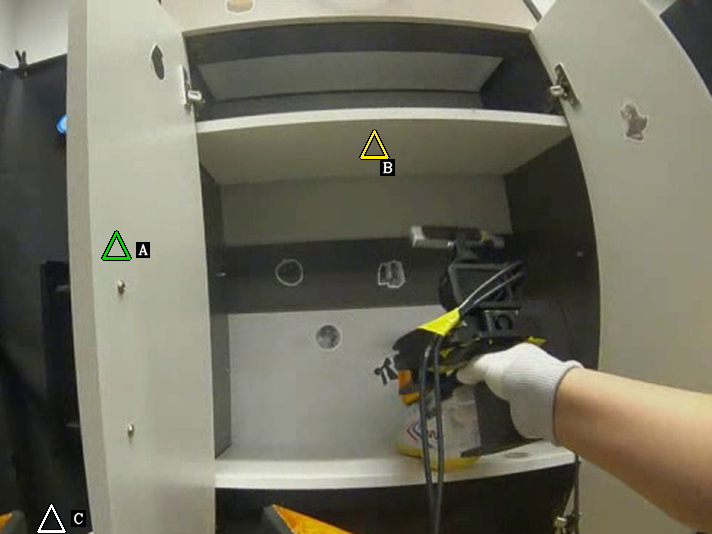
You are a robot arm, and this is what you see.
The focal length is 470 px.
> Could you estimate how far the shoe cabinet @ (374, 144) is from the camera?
59.0 cm.
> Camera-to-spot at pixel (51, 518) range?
73.8 cm.
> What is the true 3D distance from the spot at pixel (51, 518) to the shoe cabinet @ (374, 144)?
109.0 cm.
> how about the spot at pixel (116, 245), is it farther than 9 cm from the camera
Yep.
